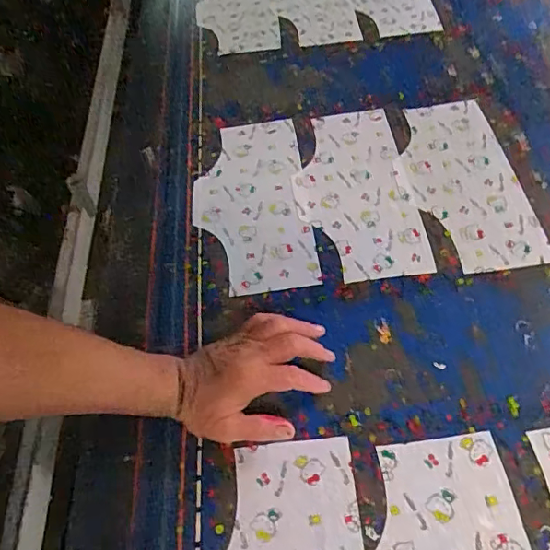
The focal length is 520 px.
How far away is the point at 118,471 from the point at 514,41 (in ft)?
3.077

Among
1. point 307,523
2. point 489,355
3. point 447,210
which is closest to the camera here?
point 307,523

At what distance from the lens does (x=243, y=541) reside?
0.473 metres

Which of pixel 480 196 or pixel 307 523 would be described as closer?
pixel 307 523

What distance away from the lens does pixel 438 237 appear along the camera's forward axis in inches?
25.78

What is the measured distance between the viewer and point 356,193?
2.321 ft

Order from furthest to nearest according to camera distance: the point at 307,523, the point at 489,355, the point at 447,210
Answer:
the point at 447,210 → the point at 489,355 → the point at 307,523

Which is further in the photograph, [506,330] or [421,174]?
[421,174]

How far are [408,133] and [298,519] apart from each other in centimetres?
56.3

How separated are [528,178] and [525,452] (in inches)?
14.87

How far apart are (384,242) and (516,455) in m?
0.284

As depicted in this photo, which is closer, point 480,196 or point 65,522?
point 65,522

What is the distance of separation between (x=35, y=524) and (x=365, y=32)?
3.252ft

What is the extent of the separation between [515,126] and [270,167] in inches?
14.48

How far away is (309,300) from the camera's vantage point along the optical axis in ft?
2.038

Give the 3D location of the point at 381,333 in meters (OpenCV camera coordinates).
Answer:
(0.120, 0.065, 0.581)

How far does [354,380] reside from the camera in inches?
21.55

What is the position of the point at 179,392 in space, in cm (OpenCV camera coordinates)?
(-9.3, 11.4, 50.8)

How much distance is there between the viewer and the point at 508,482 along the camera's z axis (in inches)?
18.95

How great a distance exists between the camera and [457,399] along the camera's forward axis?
529 mm

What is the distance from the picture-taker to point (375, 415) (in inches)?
20.72

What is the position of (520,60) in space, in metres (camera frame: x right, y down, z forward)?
(0.420, -0.368, 0.879)

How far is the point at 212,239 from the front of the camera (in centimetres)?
70.7
